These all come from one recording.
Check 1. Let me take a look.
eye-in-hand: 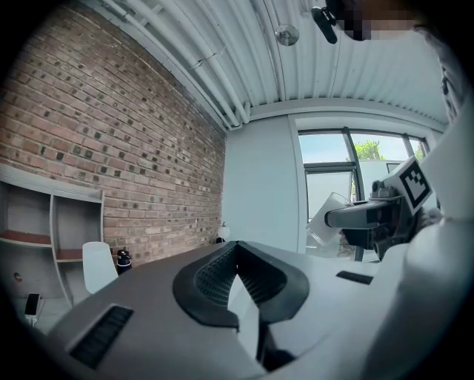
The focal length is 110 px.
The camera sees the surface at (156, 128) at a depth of 70.4 centimetres.
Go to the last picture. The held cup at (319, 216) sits 14.8 centimetres from the camera.
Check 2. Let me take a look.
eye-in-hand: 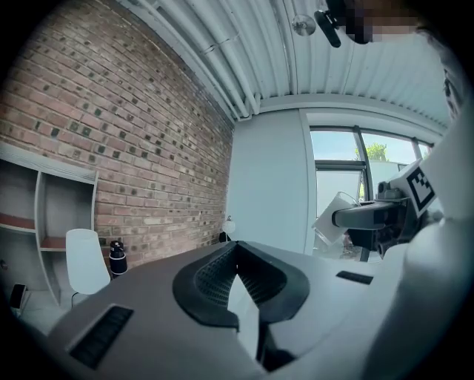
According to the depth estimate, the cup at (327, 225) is 13.6 centimetres from the camera.
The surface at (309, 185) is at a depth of 119.2 centimetres.
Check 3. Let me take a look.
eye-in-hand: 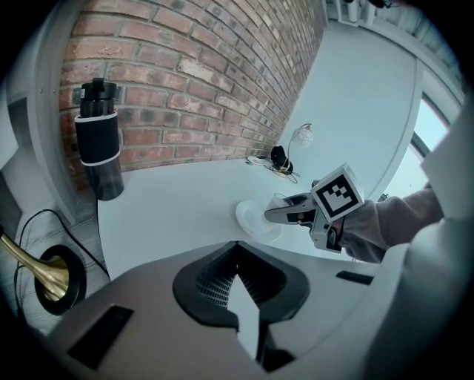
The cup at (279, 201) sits 25.4 centimetres from the camera.
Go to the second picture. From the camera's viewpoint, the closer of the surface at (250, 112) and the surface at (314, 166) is the surface at (314, 166).
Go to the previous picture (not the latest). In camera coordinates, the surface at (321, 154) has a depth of 147.9 centimetres.
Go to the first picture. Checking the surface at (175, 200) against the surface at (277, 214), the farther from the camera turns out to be the surface at (277, 214).
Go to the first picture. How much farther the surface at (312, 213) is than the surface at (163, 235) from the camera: 69.9 centimetres.
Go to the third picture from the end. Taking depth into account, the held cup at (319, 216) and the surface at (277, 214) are 128.7 centimetres apart.
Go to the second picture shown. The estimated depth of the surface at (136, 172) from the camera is 53.4 centimetres.
